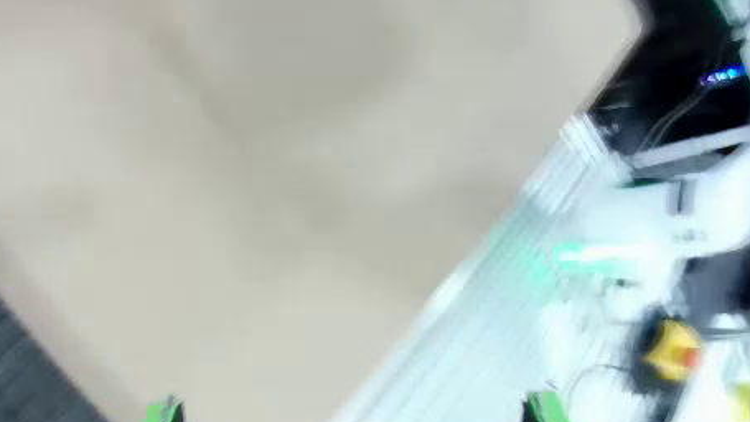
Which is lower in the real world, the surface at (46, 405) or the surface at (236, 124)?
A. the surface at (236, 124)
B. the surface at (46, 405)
A
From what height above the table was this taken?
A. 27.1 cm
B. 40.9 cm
B
